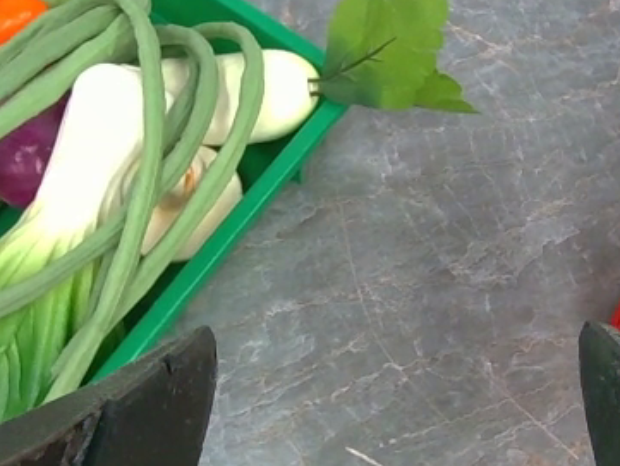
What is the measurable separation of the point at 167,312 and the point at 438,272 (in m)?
0.17

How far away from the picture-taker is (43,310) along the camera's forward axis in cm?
34.5

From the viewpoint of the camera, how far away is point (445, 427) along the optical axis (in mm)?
402

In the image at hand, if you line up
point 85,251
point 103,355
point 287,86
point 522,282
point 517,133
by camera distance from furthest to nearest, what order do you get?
point 517,133, point 522,282, point 287,86, point 103,355, point 85,251

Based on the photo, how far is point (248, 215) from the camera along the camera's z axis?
1.255 feet

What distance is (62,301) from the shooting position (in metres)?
0.35

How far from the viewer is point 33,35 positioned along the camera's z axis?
441 millimetres

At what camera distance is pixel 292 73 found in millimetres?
399

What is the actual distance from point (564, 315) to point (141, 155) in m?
0.28

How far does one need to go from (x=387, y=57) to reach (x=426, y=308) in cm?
15.9

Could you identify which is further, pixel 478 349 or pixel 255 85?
pixel 478 349

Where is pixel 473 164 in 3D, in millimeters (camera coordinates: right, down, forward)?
(114, -48, 463)

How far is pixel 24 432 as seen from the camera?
93mm

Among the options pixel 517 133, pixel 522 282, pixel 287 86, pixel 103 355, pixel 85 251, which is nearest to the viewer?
pixel 85 251

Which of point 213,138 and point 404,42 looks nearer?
point 404,42

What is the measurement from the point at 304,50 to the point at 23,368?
23.2cm

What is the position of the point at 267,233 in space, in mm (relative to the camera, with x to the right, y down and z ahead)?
(-26, 0, 445)

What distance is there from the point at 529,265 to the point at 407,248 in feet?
0.27

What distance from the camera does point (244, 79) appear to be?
37.6 centimetres

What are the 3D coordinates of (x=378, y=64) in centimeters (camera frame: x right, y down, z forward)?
(3.9, -9.3, 37.4)

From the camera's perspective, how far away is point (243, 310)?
1.403 ft

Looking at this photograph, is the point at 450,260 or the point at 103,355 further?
the point at 450,260

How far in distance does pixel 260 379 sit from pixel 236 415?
0.03 m
